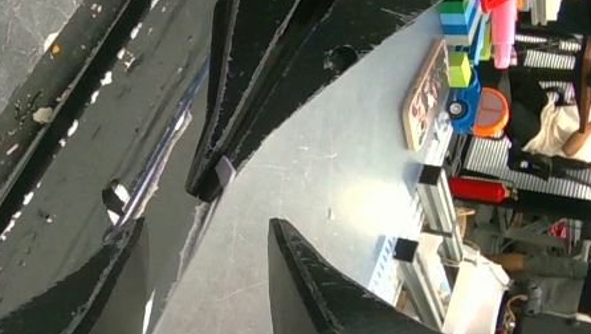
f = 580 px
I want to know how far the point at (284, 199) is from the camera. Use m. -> ~0.476 metres.
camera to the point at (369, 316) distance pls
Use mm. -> ~85 millimetres.
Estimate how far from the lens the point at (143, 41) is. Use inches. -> ~12.2 inches.
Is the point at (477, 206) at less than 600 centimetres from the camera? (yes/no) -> Yes.
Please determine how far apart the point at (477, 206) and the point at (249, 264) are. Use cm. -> ~443.5 centimetres.
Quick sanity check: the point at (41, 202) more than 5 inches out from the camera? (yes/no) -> Yes.
